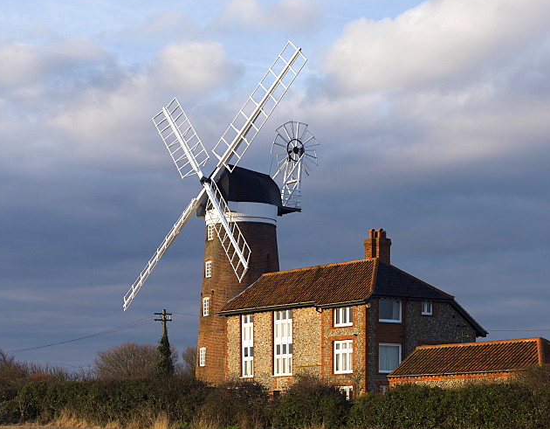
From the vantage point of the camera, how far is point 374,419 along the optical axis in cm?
3254

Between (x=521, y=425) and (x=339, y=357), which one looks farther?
(x=339, y=357)

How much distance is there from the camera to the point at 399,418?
31852 millimetres

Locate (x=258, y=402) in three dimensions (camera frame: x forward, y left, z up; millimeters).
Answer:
(37694, 660, -7704)

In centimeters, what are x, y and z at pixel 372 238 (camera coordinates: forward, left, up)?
(5022, -526, -134)

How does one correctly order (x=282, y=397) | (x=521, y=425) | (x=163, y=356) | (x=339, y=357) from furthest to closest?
(x=163, y=356)
(x=339, y=357)
(x=282, y=397)
(x=521, y=425)

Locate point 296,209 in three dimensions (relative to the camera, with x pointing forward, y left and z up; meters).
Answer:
(59.84, -1.37, 0.32)

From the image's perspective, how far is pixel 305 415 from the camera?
3515 cm

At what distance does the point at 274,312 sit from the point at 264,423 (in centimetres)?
1483

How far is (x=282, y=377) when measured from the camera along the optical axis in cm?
5050

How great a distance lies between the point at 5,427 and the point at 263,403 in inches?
503

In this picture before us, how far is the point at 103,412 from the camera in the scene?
43.7m

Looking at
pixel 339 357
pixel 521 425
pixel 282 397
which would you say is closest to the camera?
pixel 521 425

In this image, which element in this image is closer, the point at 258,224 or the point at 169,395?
the point at 169,395

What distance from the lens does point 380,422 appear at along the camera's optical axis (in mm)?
32263

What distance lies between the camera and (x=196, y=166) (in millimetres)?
60798

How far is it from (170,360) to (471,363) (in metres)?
34.2

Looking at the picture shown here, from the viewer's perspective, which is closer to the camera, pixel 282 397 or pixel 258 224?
pixel 282 397

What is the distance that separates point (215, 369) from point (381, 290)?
14.1 meters

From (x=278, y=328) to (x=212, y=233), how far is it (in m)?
9.21

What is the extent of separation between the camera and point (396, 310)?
1847 inches

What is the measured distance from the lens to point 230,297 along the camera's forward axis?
56.5 meters

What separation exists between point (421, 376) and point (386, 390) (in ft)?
21.3
